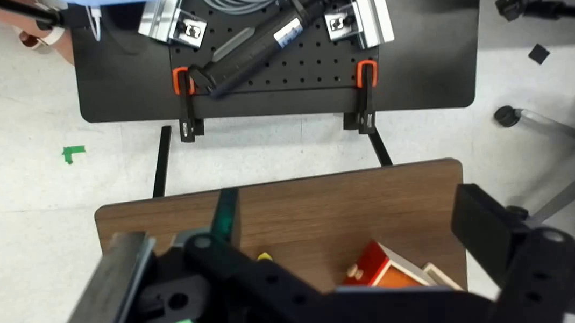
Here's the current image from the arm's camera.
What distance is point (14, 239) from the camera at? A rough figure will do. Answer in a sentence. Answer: The depth is 1.3m.
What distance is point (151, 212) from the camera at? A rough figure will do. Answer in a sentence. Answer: The depth is 0.7m.
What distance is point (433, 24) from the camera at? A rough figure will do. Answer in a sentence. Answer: The depth is 0.6m.
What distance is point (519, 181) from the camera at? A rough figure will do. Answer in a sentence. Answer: The depth is 1.5m.
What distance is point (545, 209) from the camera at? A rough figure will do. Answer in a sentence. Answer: The depth is 1.4m.
